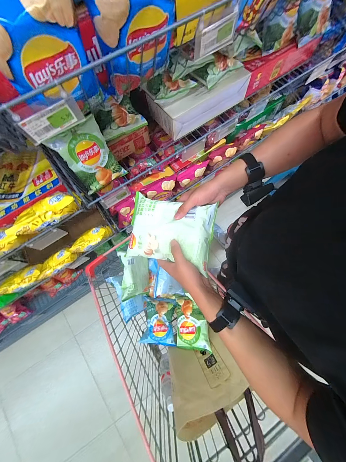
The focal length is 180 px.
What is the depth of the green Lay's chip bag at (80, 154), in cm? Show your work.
Endpoints: (68, 130), (102, 188)
True size: about 21.9 cm
Apparent size = sqrt((102 - 68)^2 + (188 - 130)^2) = 67 px
Depth = focal length * true size / apparent size = 180 * 21.9 / 67 = 58.8 cm
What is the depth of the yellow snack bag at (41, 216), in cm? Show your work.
Endpoints: (6, 234), (73, 197)
True size: about 20.9 cm
Apparent size = sqrt((73 - 6)^2 + (234 - 197)^2) = 77 px
Depth = focal length * true size / apparent size = 180 * 20.9 / 77 = 48.9 cm
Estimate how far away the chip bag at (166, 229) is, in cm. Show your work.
Endpoints: (131, 224), (212, 237)
True size: about 19.3 cm
Apparent size = sqrt((212 - 131)^2 + (237 - 224)^2) = 82 px
Depth = focal length * true size / apparent size = 180 * 19.3 / 82 = 42.4 cm
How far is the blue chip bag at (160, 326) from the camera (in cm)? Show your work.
Endpoints: (158, 300), (158, 345)
True size: about 19.8 cm
Apparent size = 345 - 300 = 45 px
Depth = focal length * true size / apparent size = 180 * 19.8 / 45 = 79.2 cm
